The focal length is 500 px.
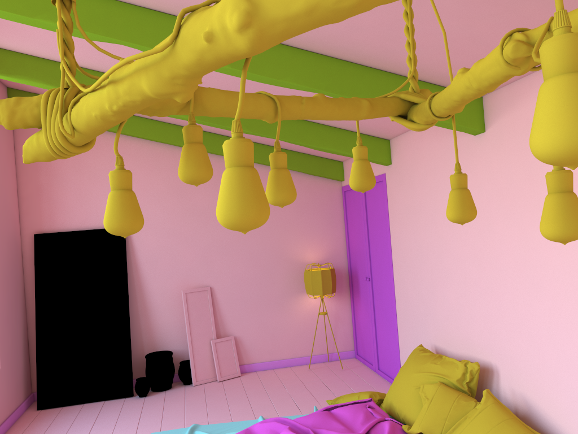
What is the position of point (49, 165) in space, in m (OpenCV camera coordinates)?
(-3.21, -0.76, 6.72)

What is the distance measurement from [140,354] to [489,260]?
4.89 meters

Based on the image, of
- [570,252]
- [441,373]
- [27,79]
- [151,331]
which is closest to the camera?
[570,252]

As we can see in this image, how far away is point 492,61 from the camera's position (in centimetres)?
125

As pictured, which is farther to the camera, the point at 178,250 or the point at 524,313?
the point at 178,250

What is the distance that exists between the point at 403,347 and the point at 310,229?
7.71 feet

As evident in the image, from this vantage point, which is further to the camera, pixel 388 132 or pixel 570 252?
pixel 388 132

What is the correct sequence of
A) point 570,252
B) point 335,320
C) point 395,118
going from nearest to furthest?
1. point 395,118
2. point 570,252
3. point 335,320

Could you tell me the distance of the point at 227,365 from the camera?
22.8 ft

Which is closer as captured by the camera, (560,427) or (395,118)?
(395,118)

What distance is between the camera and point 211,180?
715cm

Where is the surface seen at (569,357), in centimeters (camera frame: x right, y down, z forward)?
(181, 86, 322)

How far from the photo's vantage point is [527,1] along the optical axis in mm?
2557

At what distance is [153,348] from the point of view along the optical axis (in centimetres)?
693

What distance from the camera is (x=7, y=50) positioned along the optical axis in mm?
4923

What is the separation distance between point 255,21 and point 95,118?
610mm

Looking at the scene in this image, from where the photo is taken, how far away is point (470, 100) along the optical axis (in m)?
1.47

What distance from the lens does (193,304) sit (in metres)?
6.91

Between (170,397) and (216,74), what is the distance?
4054 mm

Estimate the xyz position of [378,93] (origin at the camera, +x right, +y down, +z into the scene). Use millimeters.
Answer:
(671, -968, 3754)

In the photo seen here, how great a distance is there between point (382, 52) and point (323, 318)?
4751mm

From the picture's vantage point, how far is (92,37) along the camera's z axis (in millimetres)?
3420

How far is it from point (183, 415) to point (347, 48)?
14.2ft
